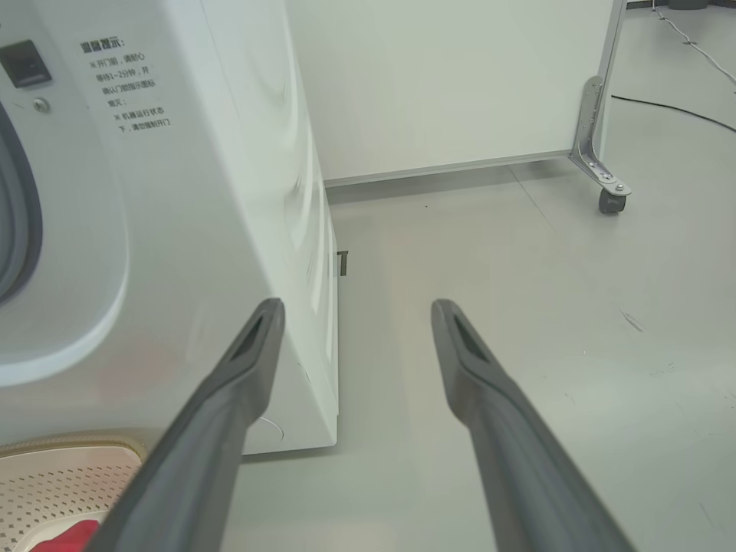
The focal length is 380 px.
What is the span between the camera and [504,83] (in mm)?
788

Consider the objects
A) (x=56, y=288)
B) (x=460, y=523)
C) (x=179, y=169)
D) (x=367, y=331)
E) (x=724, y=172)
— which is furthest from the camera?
(x=724, y=172)

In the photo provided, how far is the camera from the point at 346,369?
586mm

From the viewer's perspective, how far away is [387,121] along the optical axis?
81.3 cm

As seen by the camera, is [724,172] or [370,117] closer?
[370,117]

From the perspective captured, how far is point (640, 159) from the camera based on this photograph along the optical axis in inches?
39.10

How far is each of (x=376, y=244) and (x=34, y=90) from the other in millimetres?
669

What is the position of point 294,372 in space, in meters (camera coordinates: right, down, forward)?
(-0.072, 0.092, 0.356)

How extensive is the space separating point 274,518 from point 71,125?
17.15 inches

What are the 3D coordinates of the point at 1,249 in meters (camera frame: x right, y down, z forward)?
(-0.270, -0.020, 0.255)

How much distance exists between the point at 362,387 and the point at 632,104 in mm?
1306

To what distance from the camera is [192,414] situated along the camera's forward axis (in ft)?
0.233

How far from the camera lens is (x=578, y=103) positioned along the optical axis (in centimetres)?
82.7

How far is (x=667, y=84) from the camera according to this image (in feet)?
4.456

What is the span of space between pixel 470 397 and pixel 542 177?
39.52 inches

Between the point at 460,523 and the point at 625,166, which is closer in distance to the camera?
the point at 460,523

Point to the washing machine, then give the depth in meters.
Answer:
(197, 192), 0.232 meters

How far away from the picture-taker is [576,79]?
31.29 inches
